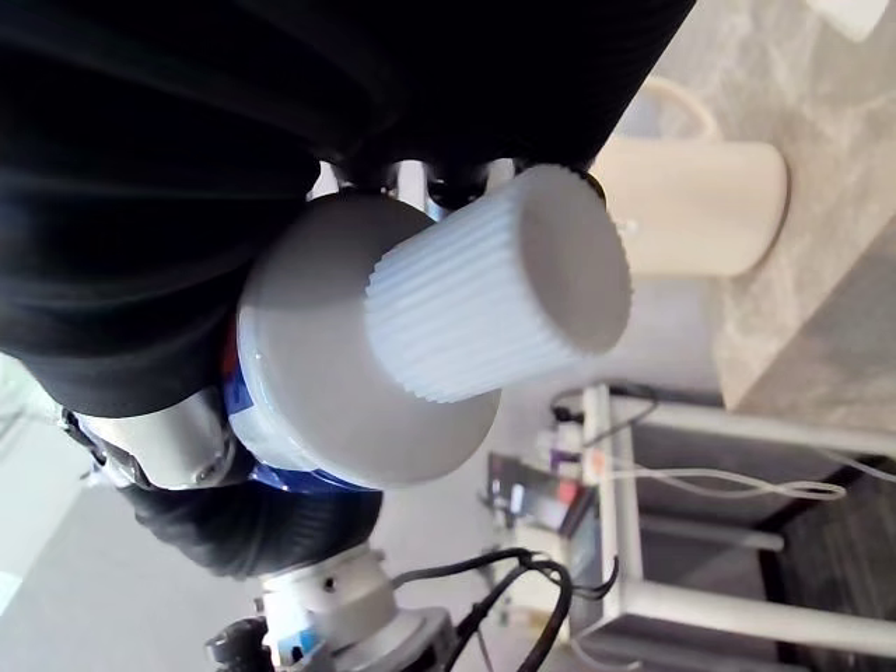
need width of the white ribbed cap
[inches] -> 1.2 in.
What is the longest measurement of the white ribbed cap? [inches] -> 2.0 in.
Nearer to camera: the cream mug, or the white ribbed cap? -> The white ribbed cap.
